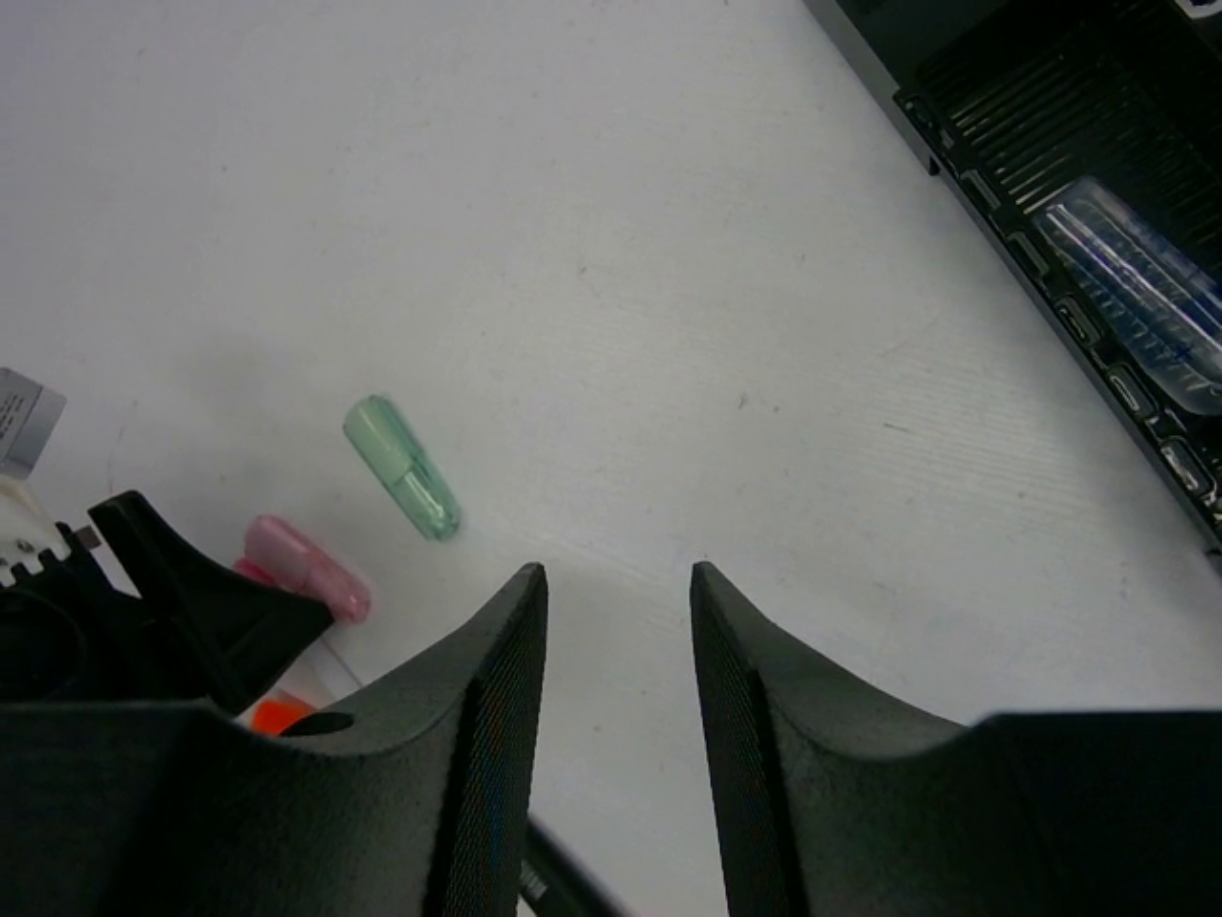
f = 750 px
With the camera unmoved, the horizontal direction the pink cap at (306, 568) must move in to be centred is right.
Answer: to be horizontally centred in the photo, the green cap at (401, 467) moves right.
